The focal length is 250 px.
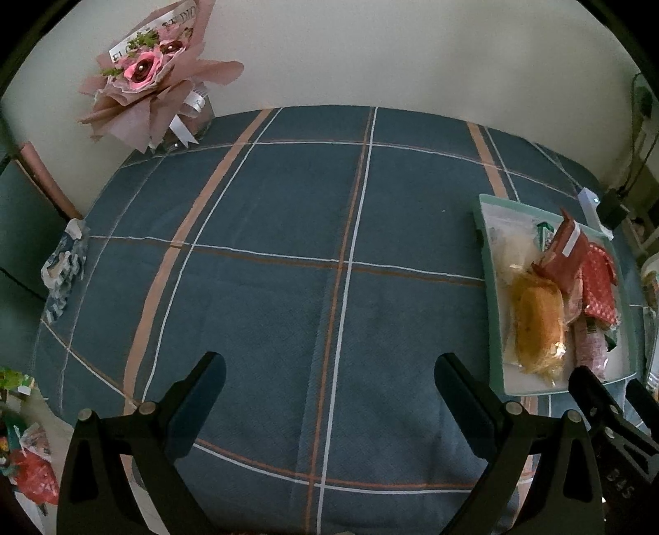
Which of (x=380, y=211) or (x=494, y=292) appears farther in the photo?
(x=380, y=211)

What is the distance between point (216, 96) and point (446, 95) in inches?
19.87

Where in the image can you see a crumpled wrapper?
(63,271)

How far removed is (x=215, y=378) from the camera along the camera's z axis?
9.2cm

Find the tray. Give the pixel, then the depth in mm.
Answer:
(487, 254), 229 mm

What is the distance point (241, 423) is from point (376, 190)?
30.5 cm

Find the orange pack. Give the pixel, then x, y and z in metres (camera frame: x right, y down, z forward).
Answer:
(537, 325), at (0.174, 0.037, 0.155)

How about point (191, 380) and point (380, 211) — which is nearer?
point (191, 380)

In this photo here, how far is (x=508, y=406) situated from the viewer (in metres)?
0.063

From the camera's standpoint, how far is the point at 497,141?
0.358 meters

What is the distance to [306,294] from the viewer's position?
0.248 metres

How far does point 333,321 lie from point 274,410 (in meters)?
0.099

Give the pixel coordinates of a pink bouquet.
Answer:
(157, 77)

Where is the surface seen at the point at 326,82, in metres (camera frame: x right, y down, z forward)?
(-0.004, -0.401, 0.390)

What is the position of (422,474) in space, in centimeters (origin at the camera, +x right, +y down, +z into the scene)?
(8.0, 16.5, 15.8)

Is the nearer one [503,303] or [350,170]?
[503,303]

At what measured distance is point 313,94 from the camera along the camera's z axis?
419mm

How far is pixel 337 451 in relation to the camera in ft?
0.581

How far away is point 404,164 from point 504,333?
26.3cm

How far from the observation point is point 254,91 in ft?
1.378

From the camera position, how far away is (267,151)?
36.8 cm
